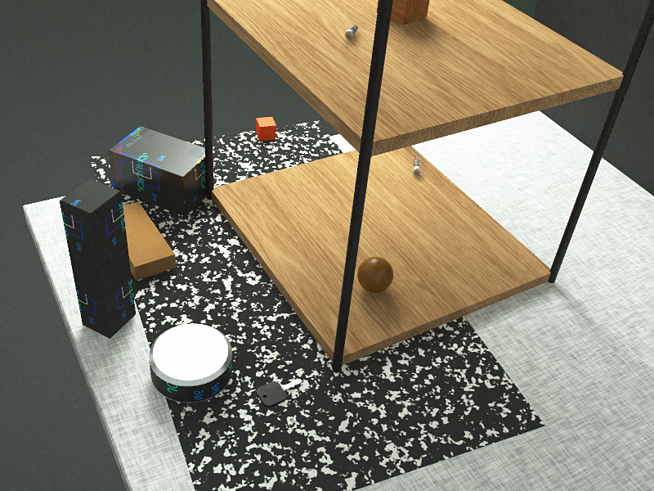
Looking through the camera, the spot at (242, 163) is about 110.8 centimeters away.
Weighing the spot at (453, 200) against the ball at pixel (375, 274) for camera distance, the nearer is the ball at pixel (375, 274).
Of the cube at pixel (266, 128) and the can at pixel (190, 362), the one with the larger depth is the cube.
The distance from the box at pixel (145, 244) to the ball at pixel (375, 274) is 28.3 centimeters.
From the camera's viewpoint, the farther of the box at pixel (145, 244) and the spot at (508, 194) is the spot at (508, 194).
